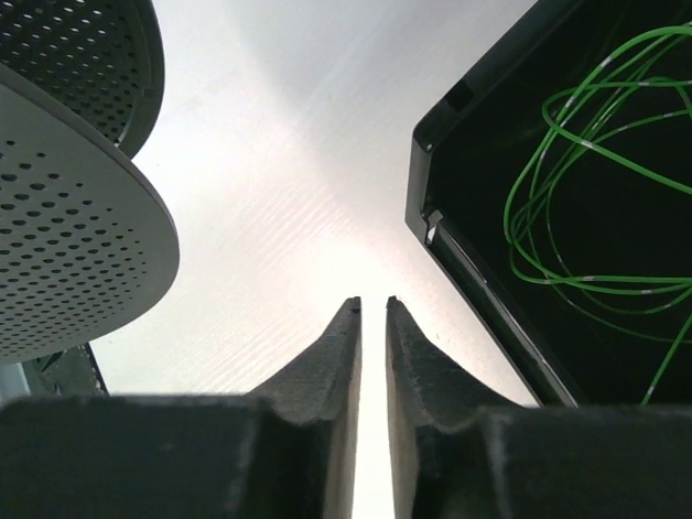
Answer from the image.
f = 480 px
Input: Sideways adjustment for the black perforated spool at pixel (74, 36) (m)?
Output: left by 0.08 meters
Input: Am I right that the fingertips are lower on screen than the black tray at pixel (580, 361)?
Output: no
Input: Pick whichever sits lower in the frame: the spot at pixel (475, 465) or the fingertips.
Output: the spot at pixel (475, 465)
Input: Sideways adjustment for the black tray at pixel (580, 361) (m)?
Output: right by 0.08 meters
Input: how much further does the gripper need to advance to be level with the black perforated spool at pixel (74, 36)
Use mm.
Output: 44 millimeters
